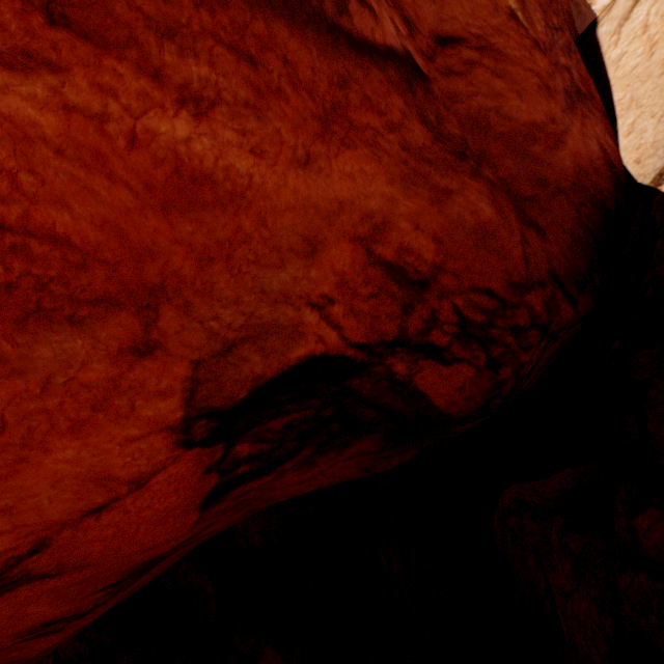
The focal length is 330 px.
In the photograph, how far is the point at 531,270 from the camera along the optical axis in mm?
3396

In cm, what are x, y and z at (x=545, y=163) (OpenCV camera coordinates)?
(222, -176, 346)

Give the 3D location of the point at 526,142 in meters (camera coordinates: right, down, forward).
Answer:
(1.96, -1.91, 3.34)

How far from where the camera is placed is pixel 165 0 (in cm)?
131

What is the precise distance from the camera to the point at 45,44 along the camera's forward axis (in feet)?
3.63

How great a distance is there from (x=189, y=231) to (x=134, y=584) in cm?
403

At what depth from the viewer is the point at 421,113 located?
8.75ft

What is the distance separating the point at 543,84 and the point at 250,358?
159 inches

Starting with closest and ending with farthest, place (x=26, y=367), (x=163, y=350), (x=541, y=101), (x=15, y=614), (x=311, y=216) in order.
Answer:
(x=26, y=367)
(x=163, y=350)
(x=311, y=216)
(x=15, y=614)
(x=541, y=101)

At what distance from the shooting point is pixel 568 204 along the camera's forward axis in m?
3.68

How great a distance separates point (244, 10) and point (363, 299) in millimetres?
1785

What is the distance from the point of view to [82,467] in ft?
6.61

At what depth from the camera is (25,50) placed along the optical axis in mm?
1078

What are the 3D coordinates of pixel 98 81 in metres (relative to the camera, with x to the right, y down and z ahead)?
(-0.85, -0.92, 1.21)

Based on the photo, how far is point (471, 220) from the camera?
2.79 m

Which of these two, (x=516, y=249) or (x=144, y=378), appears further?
(x=516, y=249)

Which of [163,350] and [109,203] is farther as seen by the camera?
[163,350]

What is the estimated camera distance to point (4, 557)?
2.10 m

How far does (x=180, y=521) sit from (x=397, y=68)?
3.98 meters

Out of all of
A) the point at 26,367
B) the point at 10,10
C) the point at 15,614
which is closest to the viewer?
the point at 10,10

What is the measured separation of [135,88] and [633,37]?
6138 mm

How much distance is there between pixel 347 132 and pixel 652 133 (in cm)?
441

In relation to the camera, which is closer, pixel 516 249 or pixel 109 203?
pixel 109 203
